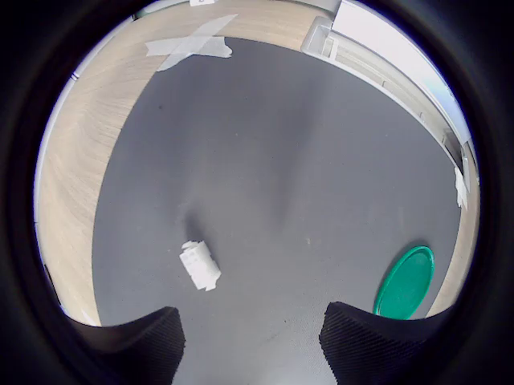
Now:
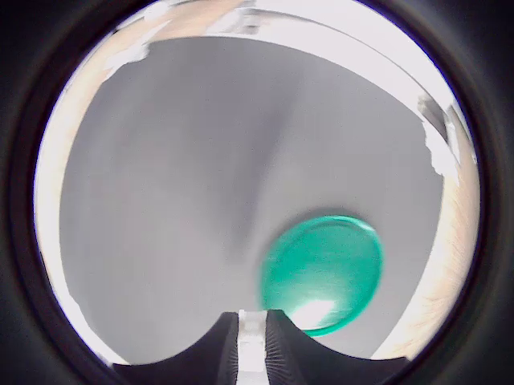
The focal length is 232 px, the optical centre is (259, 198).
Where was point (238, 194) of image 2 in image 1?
[374, 237]
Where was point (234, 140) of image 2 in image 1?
[373, 191]
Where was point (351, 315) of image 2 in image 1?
[412, 309]
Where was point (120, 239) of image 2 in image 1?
[245, 288]
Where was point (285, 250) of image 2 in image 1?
[394, 273]
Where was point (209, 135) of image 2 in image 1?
[354, 183]
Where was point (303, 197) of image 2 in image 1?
[407, 235]
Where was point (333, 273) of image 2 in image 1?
[411, 283]
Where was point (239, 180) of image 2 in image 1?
[376, 226]
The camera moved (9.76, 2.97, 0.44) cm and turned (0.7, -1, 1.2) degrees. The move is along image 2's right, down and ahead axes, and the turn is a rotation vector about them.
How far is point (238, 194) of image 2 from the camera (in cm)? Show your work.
In image 1: (374, 237)
Lens distortion: too large to triangulate
Depth ≈ 13.4 cm
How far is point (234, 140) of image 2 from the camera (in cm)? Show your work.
In image 1: (373, 191)
Lens distortion: too large to triangulate
Depth ≈ 13.5 cm
